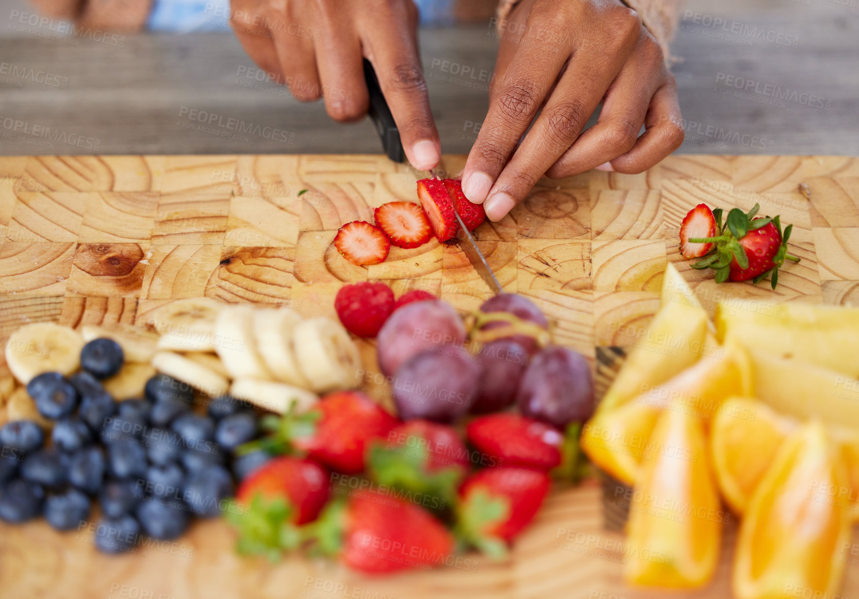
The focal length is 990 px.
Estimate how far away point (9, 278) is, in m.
0.381
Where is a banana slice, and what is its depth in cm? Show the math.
Position in the image: (273, 395)
Edge pixels: (229, 388), (315, 402)
Size in the image = sqrt((315 - 229)^2 + (402 - 388)^2) = 87 px
Real size ≈ 2.8 cm
Depth = focal length * real size / size in the image = 990 * 2.8 / 87 = 31.9 cm
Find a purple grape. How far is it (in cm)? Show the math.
Position in the image: (437, 384)
Edge pixels: (395, 401), (480, 366)
Size in the image = sqrt((480 - 395)^2 + (401 - 366)^2) = 92 px
Real size ≈ 2.8 cm
Depth = focal length * real size / size in the image = 990 * 2.8 / 92 = 30.1 cm
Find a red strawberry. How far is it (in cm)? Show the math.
Position in the image: (382, 534)
Edge pixels: (311, 525), (452, 544)
Size in the image = sqrt((452 - 311)^2 + (544 - 525)^2) = 142 px
Real size ≈ 4.0 cm
Depth = focal length * real size / size in the image = 990 * 4.0 / 142 = 27.9 cm
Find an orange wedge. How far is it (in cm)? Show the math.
Position in the image: (673, 507)
Edge pixels: (668, 586), (680, 406)
Size in the image = sqrt((680 - 668)^2 + (586 - 406)^2) = 180 px
Real size ≈ 5.2 cm
Depth = focal length * real size / size in the image = 990 * 5.2 / 180 = 28.6 cm
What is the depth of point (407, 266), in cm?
38.5
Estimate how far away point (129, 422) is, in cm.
31.5
